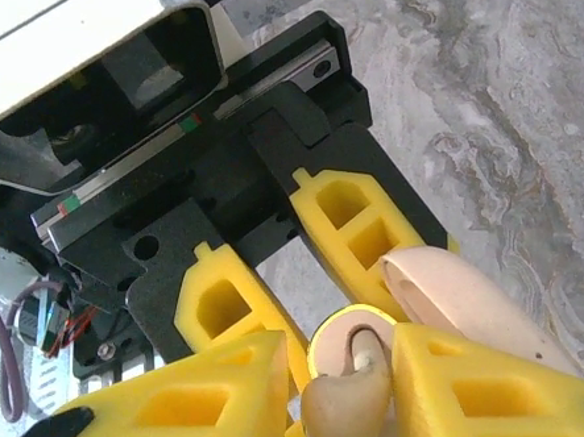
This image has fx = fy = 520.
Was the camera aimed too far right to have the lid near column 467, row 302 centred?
No.

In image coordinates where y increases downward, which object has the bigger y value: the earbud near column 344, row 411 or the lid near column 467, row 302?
The earbud.

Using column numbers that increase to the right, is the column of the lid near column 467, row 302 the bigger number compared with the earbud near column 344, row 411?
Yes.

